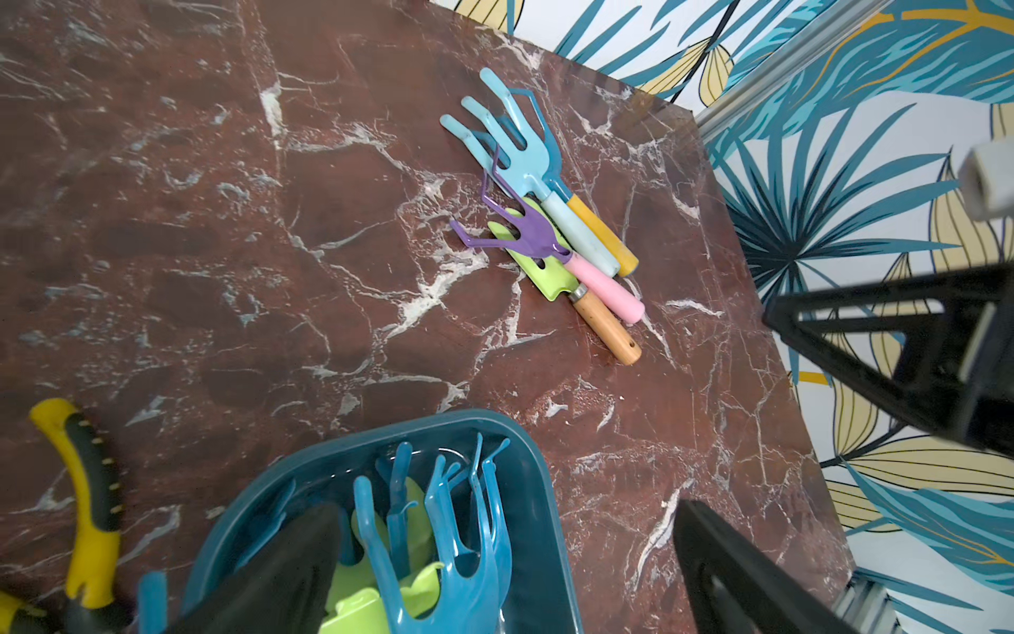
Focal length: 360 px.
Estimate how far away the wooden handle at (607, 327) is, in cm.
33.5
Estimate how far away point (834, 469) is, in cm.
55.3
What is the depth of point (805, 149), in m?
0.552
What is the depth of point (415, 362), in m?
0.256
